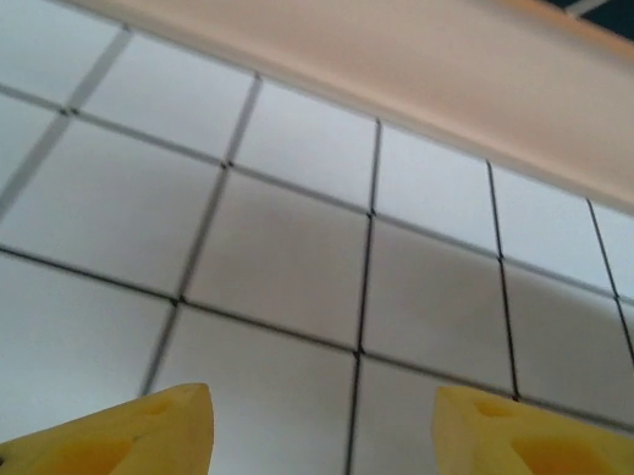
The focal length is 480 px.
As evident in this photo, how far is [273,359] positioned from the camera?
0.245m

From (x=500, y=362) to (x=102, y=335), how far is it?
0.732 ft

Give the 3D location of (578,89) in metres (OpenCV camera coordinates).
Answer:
(0.210, -0.119, 0.384)

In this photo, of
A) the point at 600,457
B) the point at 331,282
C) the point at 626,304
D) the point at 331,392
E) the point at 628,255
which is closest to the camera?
the point at 600,457

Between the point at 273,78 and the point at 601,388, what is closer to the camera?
the point at 601,388

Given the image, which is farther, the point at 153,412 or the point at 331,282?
the point at 331,282

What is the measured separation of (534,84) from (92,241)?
346 mm

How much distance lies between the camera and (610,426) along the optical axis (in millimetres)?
291

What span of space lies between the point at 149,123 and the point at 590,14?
0.315 m

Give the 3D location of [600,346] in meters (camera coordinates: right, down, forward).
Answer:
(0.192, 0.073, 0.325)

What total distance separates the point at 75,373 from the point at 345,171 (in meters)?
0.208

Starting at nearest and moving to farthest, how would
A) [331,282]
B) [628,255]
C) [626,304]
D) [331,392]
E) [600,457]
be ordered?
[600,457] < [331,392] < [331,282] < [626,304] < [628,255]

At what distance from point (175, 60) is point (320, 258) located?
0.183 m

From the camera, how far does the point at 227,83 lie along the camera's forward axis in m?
0.351

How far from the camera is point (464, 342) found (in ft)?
0.953

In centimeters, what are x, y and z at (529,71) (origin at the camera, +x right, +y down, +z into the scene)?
(16.8, -13.1, 37.8)

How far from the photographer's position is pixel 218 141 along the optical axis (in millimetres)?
316

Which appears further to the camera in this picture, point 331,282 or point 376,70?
point 376,70

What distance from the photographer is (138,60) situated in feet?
1.095

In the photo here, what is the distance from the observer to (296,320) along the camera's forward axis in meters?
0.262

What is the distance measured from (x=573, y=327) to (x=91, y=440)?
0.331m

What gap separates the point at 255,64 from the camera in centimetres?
37.6

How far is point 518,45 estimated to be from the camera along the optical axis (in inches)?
14.31
